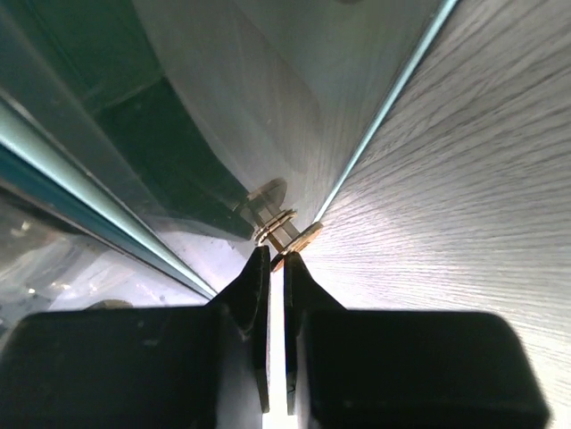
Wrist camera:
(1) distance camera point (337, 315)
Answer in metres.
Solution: Around 0.039 m.
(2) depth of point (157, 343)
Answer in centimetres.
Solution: Around 3.3 cm.
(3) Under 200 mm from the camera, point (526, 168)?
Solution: Yes.
